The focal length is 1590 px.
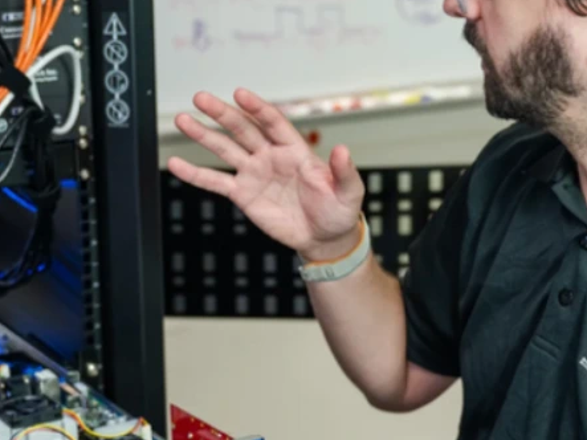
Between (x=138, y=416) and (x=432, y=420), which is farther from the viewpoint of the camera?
(x=432, y=420)

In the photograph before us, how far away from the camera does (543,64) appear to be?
1453 millimetres

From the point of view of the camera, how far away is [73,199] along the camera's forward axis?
1.79 m

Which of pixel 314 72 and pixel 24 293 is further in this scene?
pixel 314 72

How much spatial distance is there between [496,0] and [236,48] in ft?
5.09

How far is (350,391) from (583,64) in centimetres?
203

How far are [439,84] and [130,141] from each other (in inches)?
62.0

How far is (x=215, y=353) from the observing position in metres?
3.22

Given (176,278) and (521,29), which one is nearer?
(521,29)

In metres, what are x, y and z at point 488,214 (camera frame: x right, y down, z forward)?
(0.20, -0.01, 1.66)

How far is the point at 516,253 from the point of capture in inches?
62.2

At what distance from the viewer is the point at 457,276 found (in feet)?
5.62

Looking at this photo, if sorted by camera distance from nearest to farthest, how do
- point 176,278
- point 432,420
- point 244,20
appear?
point 176,278 → point 244,20 → point 432,420

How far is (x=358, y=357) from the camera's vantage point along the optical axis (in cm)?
174

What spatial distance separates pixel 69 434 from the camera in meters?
1.60

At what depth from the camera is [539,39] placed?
57.2 inches

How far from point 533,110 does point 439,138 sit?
180 cm

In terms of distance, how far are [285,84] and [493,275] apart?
1.53 meters

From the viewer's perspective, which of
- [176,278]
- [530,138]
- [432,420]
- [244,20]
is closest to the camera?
[530,138]

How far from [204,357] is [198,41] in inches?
25.7

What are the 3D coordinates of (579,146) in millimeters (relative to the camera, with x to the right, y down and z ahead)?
(268, -69, 1491)

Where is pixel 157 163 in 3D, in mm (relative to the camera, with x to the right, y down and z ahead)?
(-149, -61, 1736)

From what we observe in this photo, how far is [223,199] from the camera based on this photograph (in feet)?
7.77
